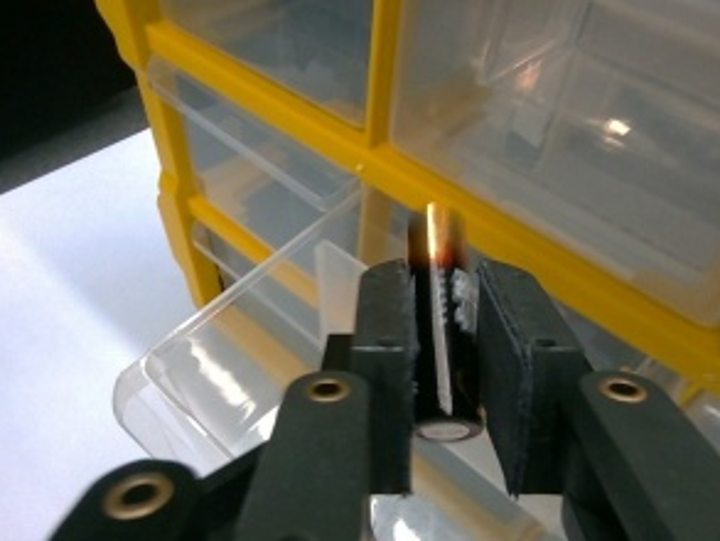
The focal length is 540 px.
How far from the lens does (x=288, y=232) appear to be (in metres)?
0.247

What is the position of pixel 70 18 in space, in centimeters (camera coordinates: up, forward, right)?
(50.2, 110.2, -57.6)

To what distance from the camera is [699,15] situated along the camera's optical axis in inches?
3.79

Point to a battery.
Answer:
[443, 335]

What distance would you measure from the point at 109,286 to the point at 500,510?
31.4 centimetres

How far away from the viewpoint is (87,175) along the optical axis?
1.592 ft

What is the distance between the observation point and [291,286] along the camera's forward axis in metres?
0.180

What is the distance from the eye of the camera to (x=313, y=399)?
67 millimetres

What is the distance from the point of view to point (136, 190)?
47.8 cm

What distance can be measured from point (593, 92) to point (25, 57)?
125.1 cm

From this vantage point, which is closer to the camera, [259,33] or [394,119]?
[394,119]

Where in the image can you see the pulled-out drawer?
(234, 347)

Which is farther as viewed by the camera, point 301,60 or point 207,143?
point 207,143

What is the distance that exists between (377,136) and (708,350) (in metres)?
0.116

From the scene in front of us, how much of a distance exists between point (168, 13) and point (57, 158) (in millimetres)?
1227

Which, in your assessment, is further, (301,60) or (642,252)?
(301,60)

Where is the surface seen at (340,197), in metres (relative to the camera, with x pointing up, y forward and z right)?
(0.026, 0.192, -0.007)

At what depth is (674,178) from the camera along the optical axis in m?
0.120

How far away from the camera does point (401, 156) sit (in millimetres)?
177
